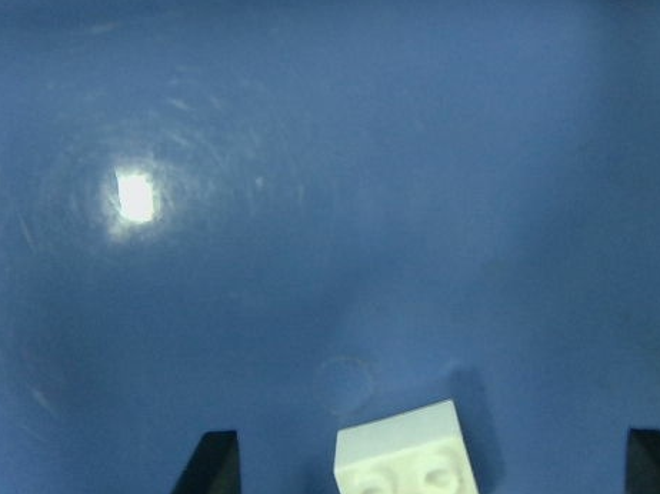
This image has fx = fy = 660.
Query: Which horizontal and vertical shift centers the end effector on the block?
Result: The end effector points straight at the block after shifting 8 millimetres left and 7 millimetres down.
